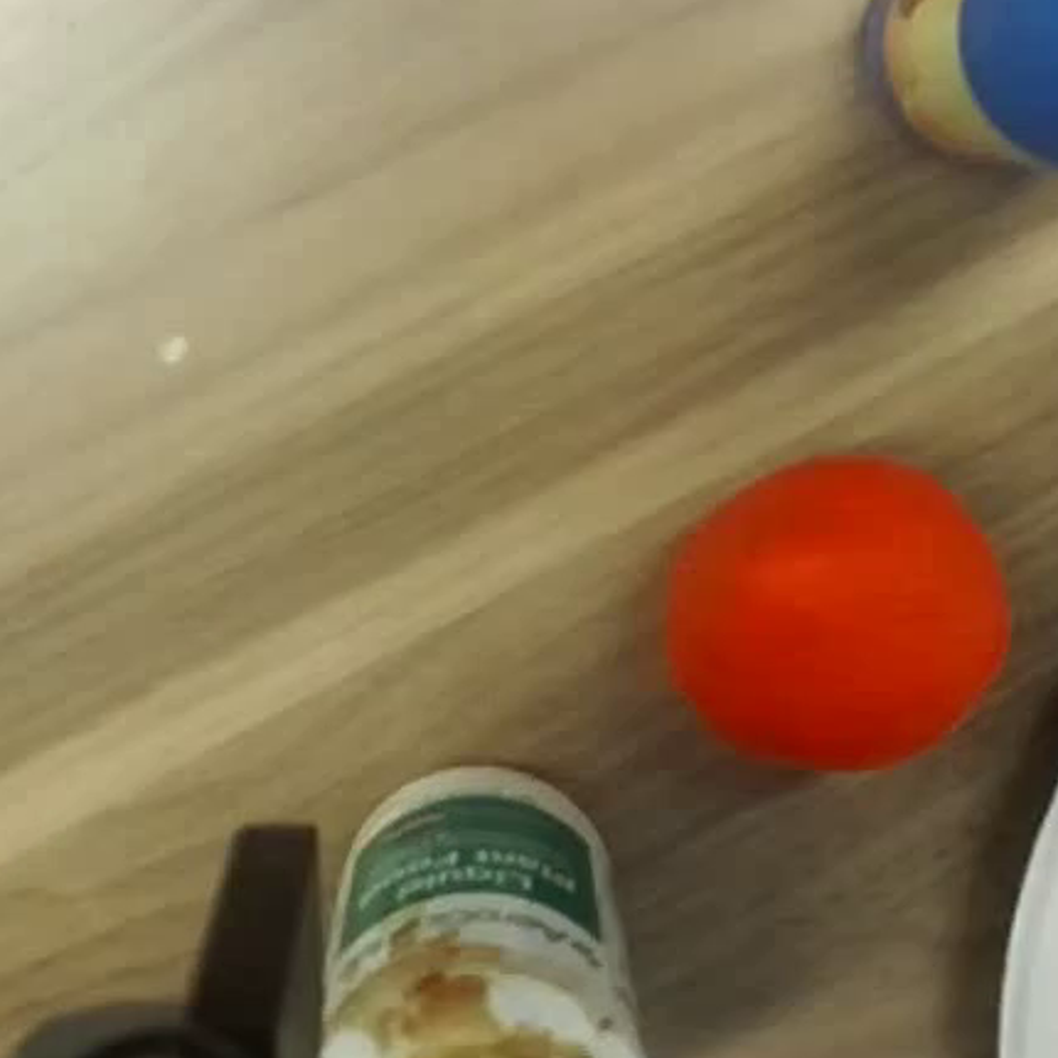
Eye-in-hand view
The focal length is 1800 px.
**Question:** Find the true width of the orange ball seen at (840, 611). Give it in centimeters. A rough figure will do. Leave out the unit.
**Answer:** 4

